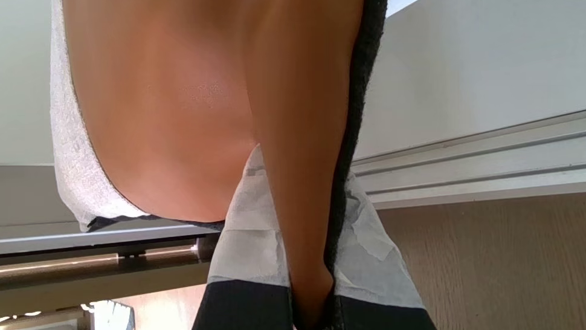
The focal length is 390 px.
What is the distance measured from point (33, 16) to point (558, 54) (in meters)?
0.723

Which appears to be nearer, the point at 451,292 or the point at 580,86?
the point at 580,86

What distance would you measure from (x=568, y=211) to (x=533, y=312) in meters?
0.164

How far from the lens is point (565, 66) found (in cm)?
51.9

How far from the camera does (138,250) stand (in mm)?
802

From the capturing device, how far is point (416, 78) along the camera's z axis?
683 millimetres

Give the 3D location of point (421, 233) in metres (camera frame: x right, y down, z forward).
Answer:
(0.240, 0.129, 0.752)

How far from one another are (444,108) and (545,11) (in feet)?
0.581

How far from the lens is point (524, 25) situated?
55.3 centimetres

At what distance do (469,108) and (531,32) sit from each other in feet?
0.407

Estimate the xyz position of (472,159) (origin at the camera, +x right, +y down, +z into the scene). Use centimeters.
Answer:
(27.0, -0.8, 61.7)

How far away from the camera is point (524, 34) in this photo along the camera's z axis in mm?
553

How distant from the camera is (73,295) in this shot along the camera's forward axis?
65.1 centimetres

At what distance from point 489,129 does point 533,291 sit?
0.829 ft

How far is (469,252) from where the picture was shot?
2.243 feet

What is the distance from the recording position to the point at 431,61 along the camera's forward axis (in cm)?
66.0

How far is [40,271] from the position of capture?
68.4 cm

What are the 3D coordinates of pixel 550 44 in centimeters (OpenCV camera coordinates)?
(32.9, -15.5, 53.1)

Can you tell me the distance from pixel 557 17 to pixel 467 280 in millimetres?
420

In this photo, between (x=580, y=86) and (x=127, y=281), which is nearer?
(x=580, y=86)
